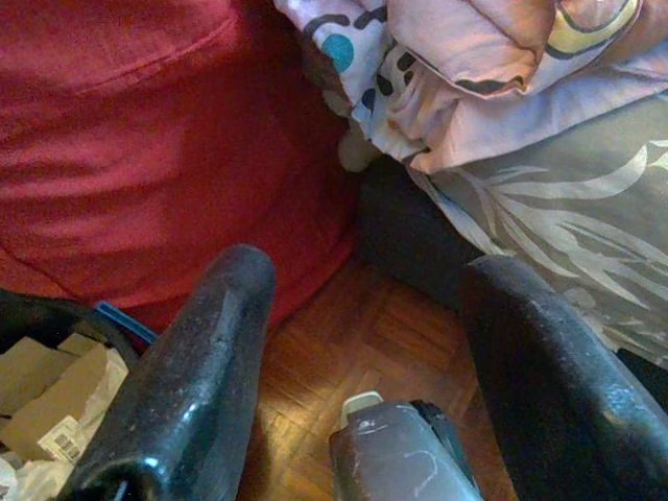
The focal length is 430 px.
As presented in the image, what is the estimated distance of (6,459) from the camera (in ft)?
1.404

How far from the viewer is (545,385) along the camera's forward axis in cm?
6.5

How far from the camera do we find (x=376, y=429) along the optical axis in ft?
0.831

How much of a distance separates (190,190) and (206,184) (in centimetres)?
1.8

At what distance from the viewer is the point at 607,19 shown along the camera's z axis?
0.724 feet

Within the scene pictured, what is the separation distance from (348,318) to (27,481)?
419 mm

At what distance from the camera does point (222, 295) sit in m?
0.074

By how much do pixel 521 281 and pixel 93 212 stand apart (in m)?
0.306

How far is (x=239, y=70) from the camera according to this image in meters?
0.334

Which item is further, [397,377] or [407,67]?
[397,377]

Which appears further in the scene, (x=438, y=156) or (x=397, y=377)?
(x=397, y=377)

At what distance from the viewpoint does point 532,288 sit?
0.078 m

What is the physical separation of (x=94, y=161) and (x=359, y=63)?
7.61 inches

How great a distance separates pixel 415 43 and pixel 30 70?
8.69 inches

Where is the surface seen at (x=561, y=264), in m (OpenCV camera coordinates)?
(0.203, 0.012, 0.375)

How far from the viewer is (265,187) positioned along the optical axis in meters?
0.449

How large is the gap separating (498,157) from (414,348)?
364 mm

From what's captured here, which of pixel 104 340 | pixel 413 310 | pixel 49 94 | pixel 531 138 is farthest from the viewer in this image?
pixel 413 310

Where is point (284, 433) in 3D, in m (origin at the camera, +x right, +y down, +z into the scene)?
(-0.072, 0.253, 0.579)

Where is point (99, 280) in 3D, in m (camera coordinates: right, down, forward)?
(-0.199, 0.024, 0.350)

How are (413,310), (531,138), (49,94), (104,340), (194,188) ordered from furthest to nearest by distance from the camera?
(413,310) > (104,340) > (194,188) > (531,138) > (49,94)

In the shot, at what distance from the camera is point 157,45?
254 mm

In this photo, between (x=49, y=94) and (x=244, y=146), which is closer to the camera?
(x=49, y=94)
